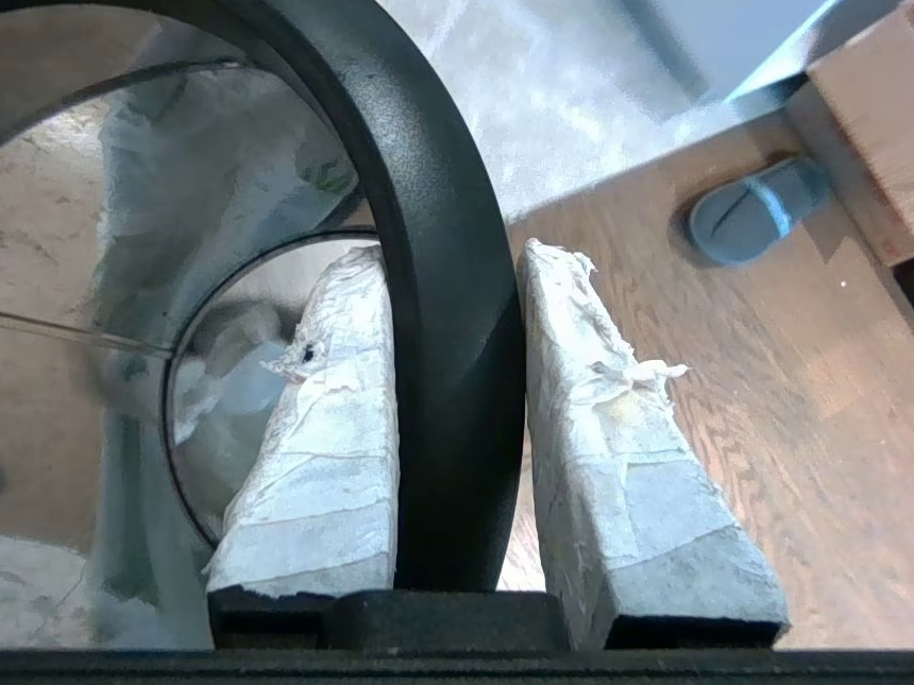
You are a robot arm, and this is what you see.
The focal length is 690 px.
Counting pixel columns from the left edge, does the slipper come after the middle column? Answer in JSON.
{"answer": "yes"}
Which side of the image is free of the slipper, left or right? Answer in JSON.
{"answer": "left"}
